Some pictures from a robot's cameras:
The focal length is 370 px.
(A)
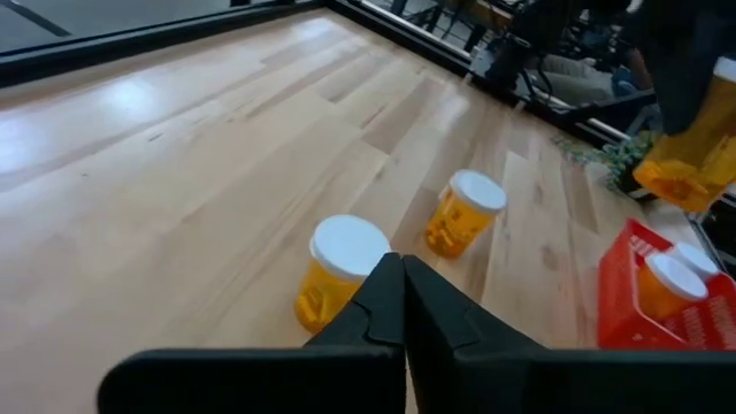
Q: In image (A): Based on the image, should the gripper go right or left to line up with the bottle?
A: Right.
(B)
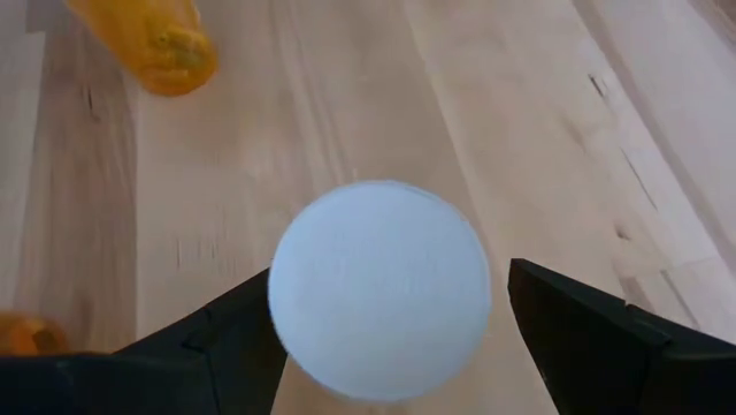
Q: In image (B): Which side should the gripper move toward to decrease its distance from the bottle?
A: Left.
